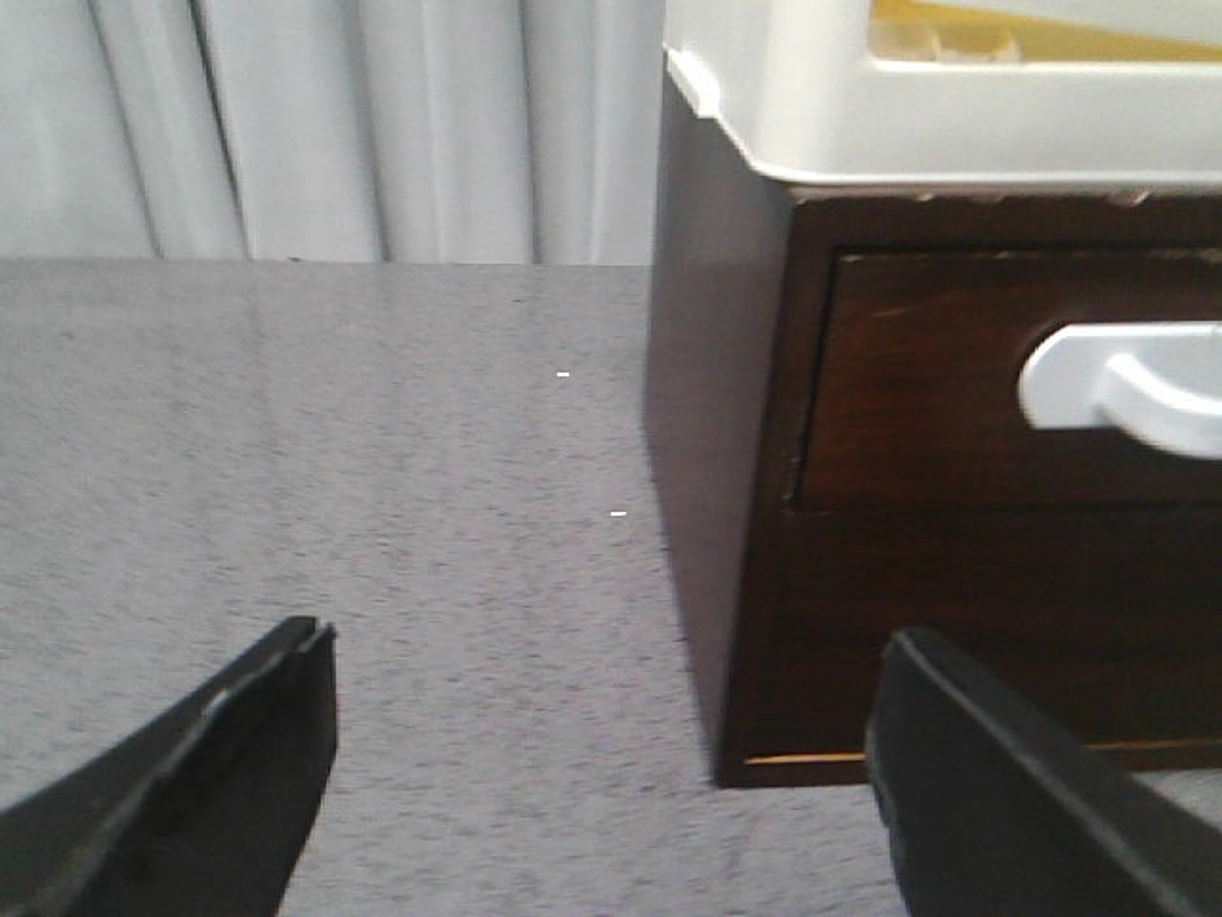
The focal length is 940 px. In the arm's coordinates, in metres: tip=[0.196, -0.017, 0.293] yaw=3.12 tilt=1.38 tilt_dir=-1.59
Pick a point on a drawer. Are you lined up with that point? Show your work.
Drawer: at (930, 333)
Spot straight below the gripper: below the picture
Error right in the picture: about 0.085 m
Error up in the picture: about 0.141 m
Picture right, in the arm's axes = (cos(yaw), sin(yaw)) = (cos(3.12), sin(3.12)) = (-1.000, 0.022)
Picture up, in the arm's axes = (-sin(yaw), cos(yaw)) = (-0.022, -1.000)
Move = error right * picture right + error up * picture up = 0.085 * (-1.000, 0.022) + 0.141 * (-0.022, -1.000) = (-0.088, -0.139) m
Goal = tip + move = (0.196, -0.017) + (-0.088, -0.139) = (0.108, -0.156) m
Length of the move = sqrt((-0.088)^2 + (-0.139)^2) = 0.165 m
Lined up (within 0.02 m)? 0.165 >= 0.02, so no
